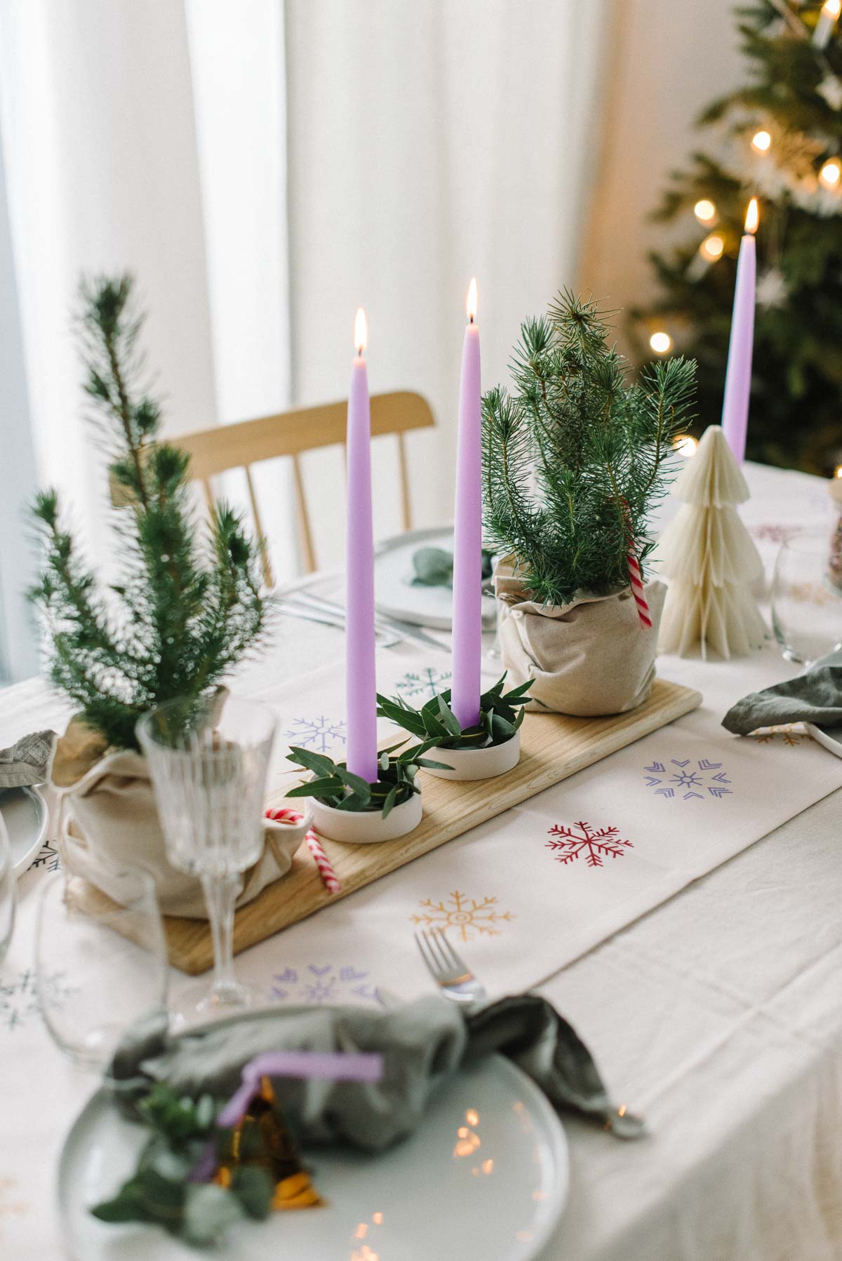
Test: the eucalyptus sprig at <175, 1170> width greater than 3 cm?
Yes
I want to know how far the clear drinking glass at <211, 815> is from the cream fabric tree ornament at <711, 559>. [centimeters]
63.2 cm
Before I go further, how long is the clear drinking glass at <211, 815> (centimeters)?
16.2 cm
Is the gray linen napkin at <368, 1029> nearer to the camera than the purple taper candle at <360, 576>, or the other way round?
The gray linen napkin
Estimate depth: the clear drinking glass at <211, 815>. [centimeters]
93.1 cm
real length of the cream fabric tree ornament (centimeters)?
18.3 cm
Does the cream fabric tree ornament measure wider than 20 cm across?
No
Looking at this picture, how long is the purple taper candle at <360, 576> (centimeters)?
28.4 cm
